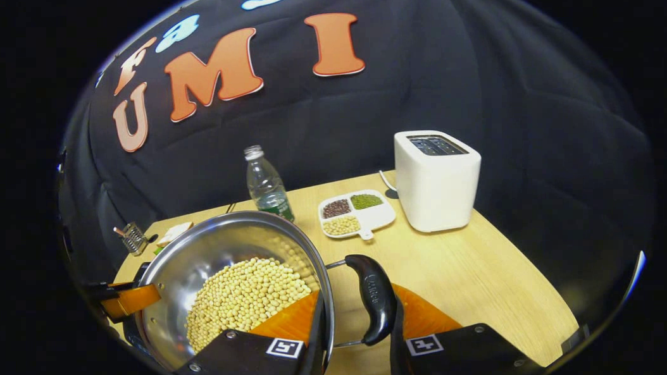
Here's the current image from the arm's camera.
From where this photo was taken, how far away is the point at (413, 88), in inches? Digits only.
22.0

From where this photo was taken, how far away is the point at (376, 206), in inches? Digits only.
16.9

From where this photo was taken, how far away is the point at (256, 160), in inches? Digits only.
11.8

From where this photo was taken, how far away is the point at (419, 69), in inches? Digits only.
20.5

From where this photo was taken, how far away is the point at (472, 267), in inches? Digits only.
9.3

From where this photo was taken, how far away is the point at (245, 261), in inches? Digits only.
9.3

